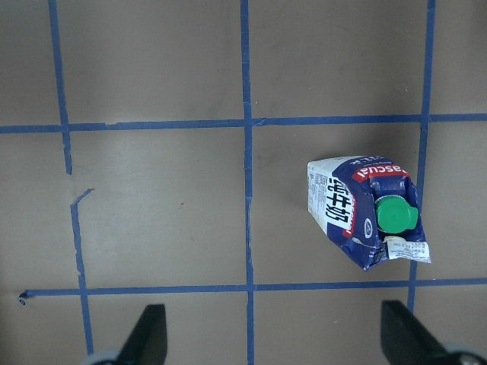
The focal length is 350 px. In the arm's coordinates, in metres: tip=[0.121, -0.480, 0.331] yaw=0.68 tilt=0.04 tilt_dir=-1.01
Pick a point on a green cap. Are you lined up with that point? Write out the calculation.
Green cap: at (396, 216)
Where the gripper would land: (255, 193)
Offset right in the picture ~ 0.118 m
Offset up in the picture ~ 0.009 m (as if seen from straight overhead; perspective puts the point's pixel below the landing spot)
Picture right, in the arm's axes = (cos(yaw), sin(yaw)) = (cos(0.68), sin(0.68)) = (0.778, 0.629)
Picture up, in the arm's axes = (-sin(yaw), cos(yaw)) = (-0.629, 0.778)
Move = offset right * picture right + offset up * picture up = 0.118 * (0.778, 0.629) + 0.009 * (-0.629, 0.778) = (0.086, 0.081) m
New position = tip + move = (0.121, -0.480) + (0.086, 0.081) = (0.207, -0.399) m
Distance to move = sqrt(0.086**2 + 0.081**2) = 0.118 m
Lined up (within 0.02 m)? 0.118 >= 0.02, so no
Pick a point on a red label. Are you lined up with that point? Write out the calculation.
Red label: at (362, 174)
Where the gripper would land: (255, 193)
Offset right in the picture ~ 0.095 m
Offset up in the picture ~ 0.043 m
Picture right, in the arm's axes = (cos(yaw), sin(yaw)) = (cos(0.68), sin(0.68)) = (0.778, 0.629)
Picture up, in the arm's axes = (-sin(yaw), cos(yaw)) = (-0.629, 0.778)
Move = offset right * picture right + offset up * picture up = 0.095 * (0.778, 0.629) + 0.043 * (-0.629, 0.778) = (0.047, 0.093) m
New position = tip + move = (0.121, -0.480) + (0.047, 0.093) = (0.168, -0.387) m
Distance to move = sqrt(0.047**2 + 0.093**2) = 0.104 m
Lined up (within 0.02 m)? 0.104 >= 0.02, so no
